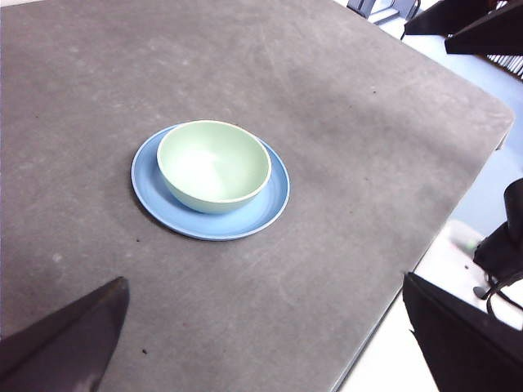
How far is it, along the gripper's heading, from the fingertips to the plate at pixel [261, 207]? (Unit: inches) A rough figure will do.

13 in more.

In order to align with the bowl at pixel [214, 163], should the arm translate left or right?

My answer: left.

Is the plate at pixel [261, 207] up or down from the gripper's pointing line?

Go down.

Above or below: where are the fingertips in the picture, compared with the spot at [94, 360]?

In the picture, the fingertips are above the spot at [94, 360].

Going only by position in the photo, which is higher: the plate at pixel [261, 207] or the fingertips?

The plate at pixel [261, 207] is higher in the photo.

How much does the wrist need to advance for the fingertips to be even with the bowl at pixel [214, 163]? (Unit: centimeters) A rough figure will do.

Something like 39 cm.

